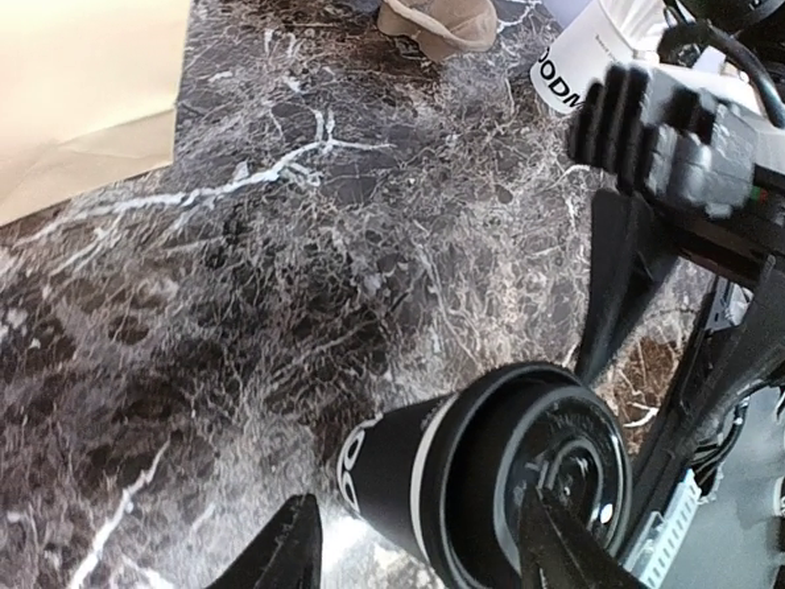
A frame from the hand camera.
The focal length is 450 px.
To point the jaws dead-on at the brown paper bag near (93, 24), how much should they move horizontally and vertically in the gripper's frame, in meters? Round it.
0.10 meters left / 0.12 meters up
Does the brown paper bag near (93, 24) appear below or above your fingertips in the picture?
above
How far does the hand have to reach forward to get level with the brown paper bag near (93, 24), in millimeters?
61 millimeters
